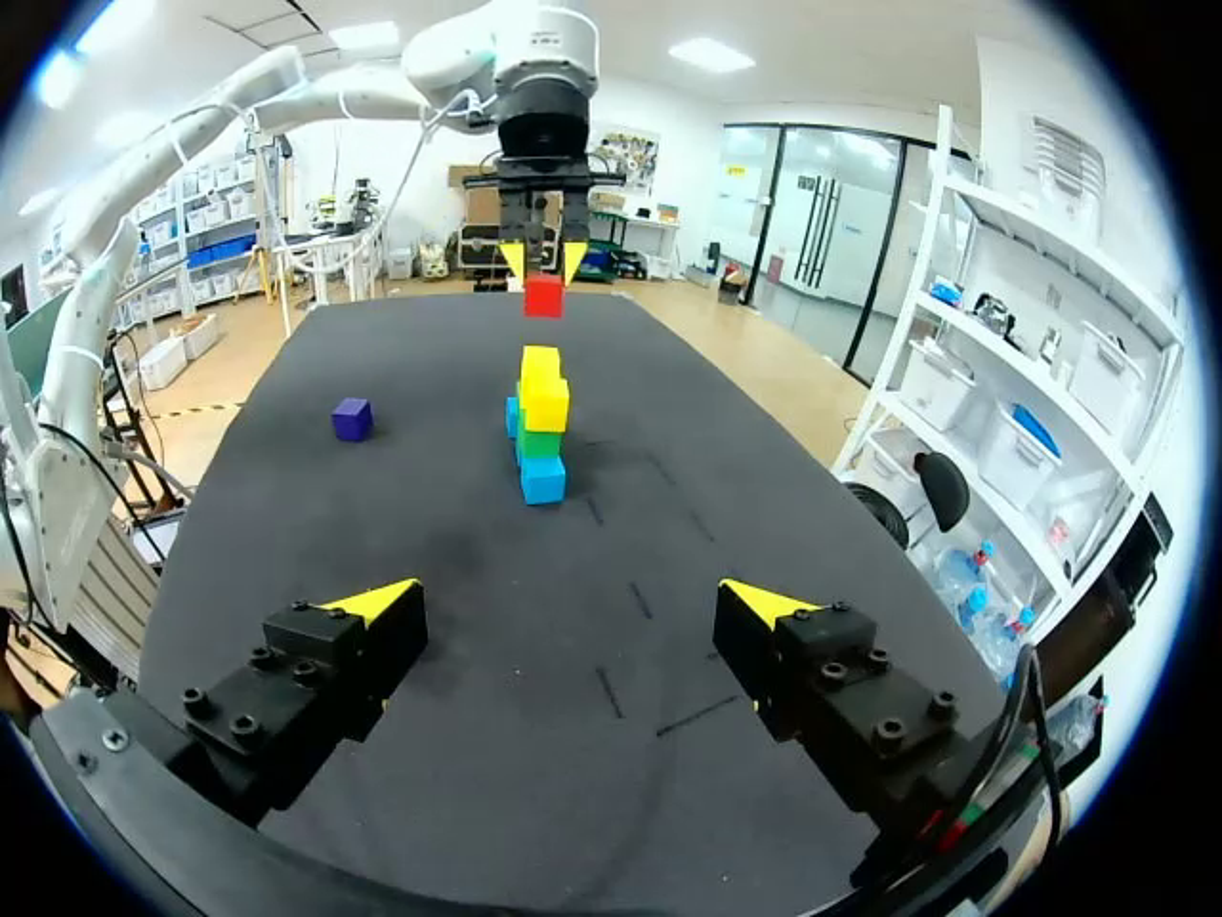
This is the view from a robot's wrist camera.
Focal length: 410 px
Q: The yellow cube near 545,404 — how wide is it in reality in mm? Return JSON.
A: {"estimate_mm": 36}
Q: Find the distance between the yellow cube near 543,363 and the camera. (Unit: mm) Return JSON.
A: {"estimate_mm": 330}
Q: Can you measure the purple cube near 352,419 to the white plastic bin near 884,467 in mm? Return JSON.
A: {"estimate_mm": 1665}
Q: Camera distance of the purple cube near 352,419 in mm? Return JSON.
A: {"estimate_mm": 338}
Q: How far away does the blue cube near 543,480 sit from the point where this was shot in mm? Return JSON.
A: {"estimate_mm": 310}
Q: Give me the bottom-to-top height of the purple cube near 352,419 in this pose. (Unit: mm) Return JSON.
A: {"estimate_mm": 31}
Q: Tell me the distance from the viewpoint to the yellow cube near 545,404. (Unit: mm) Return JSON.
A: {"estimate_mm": 292}
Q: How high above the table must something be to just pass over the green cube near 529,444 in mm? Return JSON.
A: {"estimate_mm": 50}
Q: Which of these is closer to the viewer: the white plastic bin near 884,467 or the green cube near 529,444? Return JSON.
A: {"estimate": "green cube"}
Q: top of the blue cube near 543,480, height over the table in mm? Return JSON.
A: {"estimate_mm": 30}
